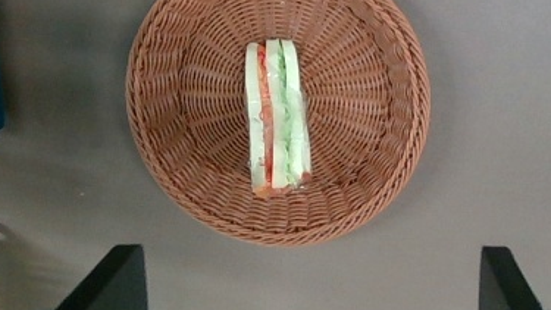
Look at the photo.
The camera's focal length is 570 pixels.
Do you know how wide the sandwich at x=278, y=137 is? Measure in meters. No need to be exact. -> 0.05 meters
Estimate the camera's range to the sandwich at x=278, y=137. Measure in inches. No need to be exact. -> 20 inches
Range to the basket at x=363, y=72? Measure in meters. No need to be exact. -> 0.57 meters
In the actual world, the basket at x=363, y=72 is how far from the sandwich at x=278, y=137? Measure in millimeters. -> 118 millimeters
